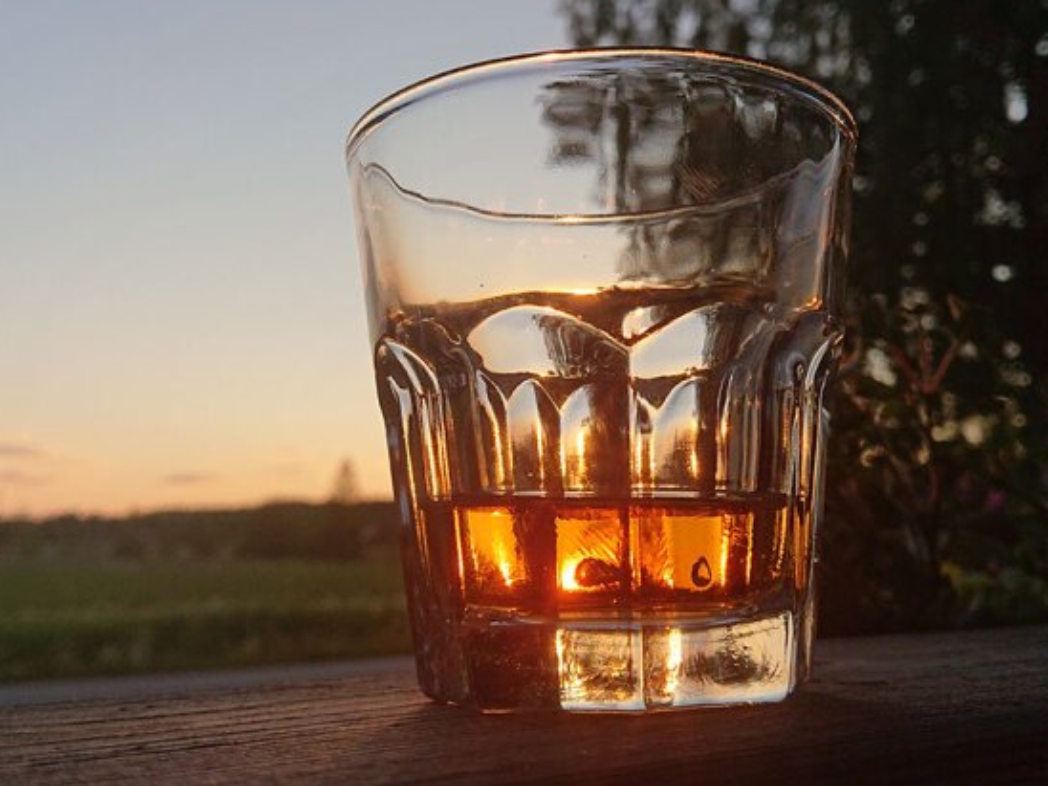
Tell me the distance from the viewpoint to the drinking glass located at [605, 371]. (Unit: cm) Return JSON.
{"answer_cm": 18.9}

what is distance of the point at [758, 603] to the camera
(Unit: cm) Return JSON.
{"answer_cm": 18.2}

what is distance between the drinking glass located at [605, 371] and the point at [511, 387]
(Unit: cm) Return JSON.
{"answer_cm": 1.0}

